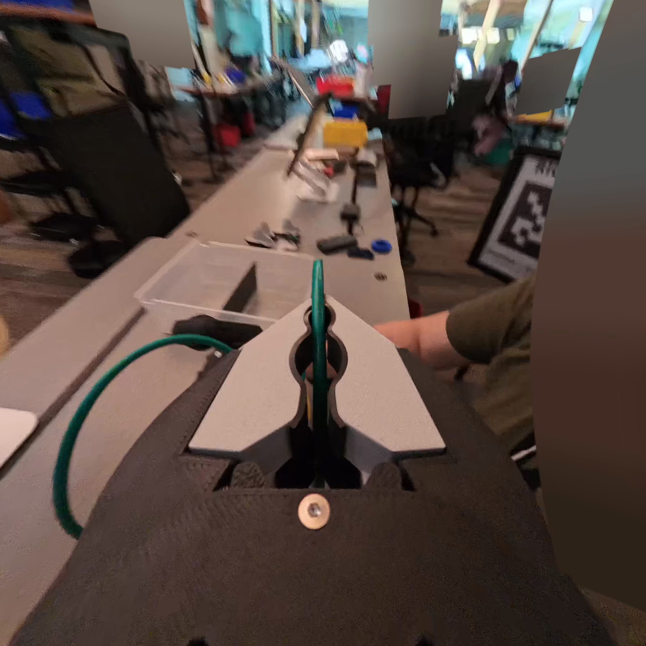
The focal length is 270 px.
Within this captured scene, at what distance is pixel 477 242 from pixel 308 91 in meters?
1.901

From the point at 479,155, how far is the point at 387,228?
13.833 ft

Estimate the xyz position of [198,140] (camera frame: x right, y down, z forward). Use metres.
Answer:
(-1.985, -2.893, 4.304)

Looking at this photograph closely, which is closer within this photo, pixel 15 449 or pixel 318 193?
pixel 15 449

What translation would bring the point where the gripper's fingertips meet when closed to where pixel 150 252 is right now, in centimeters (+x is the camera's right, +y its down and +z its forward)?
(-48.2, -18.4, 60.7)

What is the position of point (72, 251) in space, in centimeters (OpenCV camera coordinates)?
(-168.7, -48.0, 182.8)

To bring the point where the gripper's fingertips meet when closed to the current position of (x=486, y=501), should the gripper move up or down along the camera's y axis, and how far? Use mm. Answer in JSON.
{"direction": "down", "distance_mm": 50}

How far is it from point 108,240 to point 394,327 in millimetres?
2314

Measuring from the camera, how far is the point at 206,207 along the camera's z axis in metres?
1.059

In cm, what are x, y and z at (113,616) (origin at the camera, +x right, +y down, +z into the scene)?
(-3.0, 4.3, 3.9)

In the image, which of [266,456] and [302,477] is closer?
[266,456]

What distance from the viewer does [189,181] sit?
307.6cm

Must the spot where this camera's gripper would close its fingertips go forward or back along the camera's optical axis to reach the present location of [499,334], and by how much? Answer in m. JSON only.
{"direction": "forward", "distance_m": 0.201}

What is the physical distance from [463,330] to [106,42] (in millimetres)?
2820

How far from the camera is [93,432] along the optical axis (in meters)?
0.402

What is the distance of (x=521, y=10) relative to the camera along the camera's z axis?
13.829ft

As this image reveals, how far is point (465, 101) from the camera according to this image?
1.724 m

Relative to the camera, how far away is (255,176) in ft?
4.416

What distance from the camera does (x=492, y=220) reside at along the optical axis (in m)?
0.682

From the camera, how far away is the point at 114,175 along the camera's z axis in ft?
2.837

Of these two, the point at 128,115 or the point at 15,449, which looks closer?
the point at 15,449

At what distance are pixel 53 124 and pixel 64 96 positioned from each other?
3.310 meters

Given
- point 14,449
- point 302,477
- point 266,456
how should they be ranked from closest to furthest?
point 266,456 → point 302,477 → point 14,449

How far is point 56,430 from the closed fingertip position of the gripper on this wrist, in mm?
497

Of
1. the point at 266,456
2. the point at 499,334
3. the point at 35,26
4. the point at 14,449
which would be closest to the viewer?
the point at 266,456

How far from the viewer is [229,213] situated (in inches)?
40.39

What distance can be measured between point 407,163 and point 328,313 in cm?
223.7
